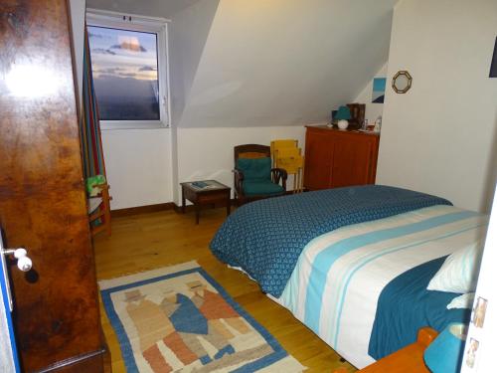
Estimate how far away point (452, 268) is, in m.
1.390
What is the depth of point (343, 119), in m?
4.484
